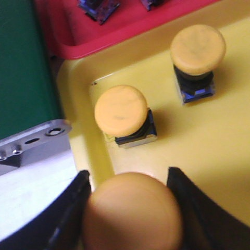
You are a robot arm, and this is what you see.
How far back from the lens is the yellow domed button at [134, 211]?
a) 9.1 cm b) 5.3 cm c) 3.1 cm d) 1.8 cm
a
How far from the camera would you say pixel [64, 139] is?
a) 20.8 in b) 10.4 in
b
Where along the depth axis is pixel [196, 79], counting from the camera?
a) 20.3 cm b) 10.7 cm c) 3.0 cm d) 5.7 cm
a
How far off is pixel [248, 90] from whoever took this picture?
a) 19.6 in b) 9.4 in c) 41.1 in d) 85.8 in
b
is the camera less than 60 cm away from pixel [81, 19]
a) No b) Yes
b
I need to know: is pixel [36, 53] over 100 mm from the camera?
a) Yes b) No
a
